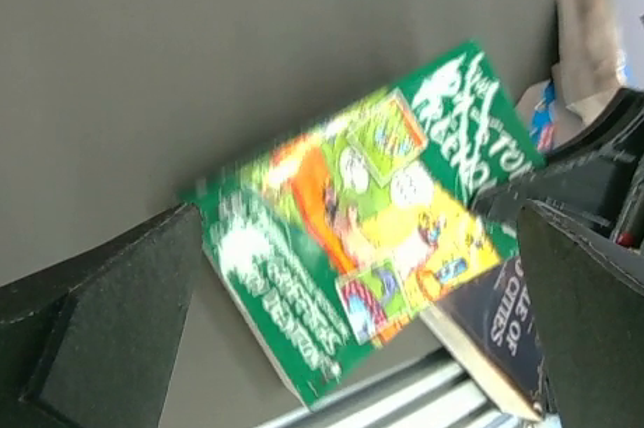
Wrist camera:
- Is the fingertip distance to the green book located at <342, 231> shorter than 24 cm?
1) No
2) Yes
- 2) Yes
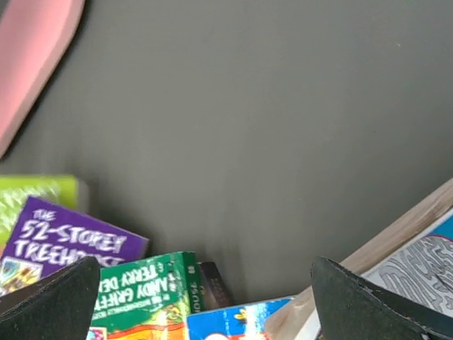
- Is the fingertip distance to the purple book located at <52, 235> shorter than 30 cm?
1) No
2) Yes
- 2) Yes
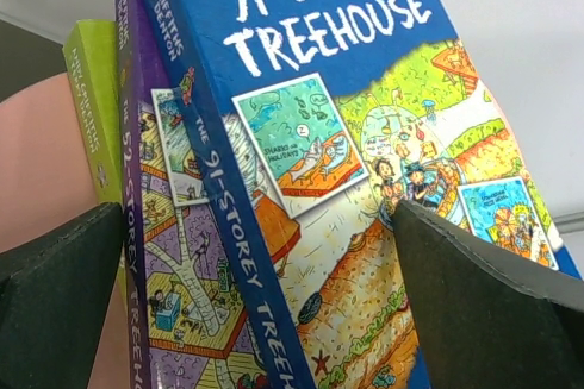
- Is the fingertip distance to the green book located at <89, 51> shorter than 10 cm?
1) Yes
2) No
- 1) Yes
